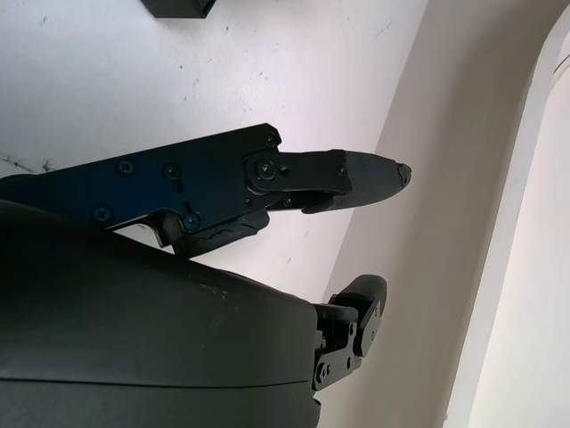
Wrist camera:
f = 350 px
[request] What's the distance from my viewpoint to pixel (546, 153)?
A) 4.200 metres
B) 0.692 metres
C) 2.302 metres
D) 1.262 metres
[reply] B)
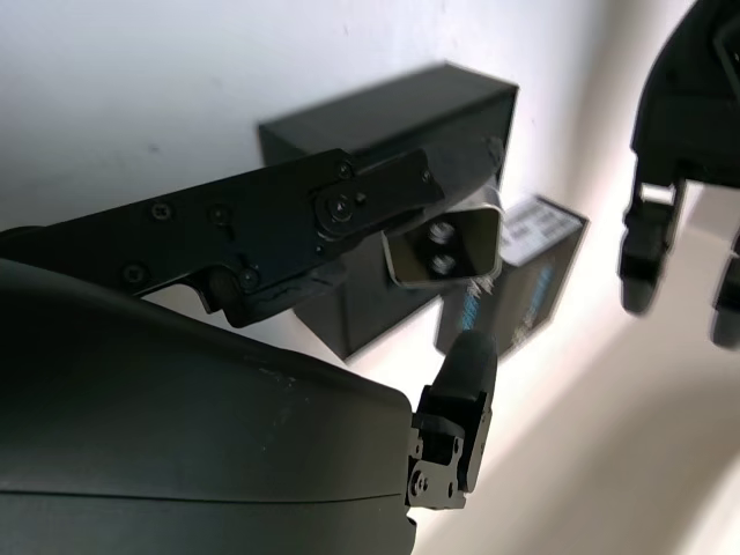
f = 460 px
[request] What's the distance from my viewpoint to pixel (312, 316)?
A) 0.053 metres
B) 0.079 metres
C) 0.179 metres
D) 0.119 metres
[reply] C)
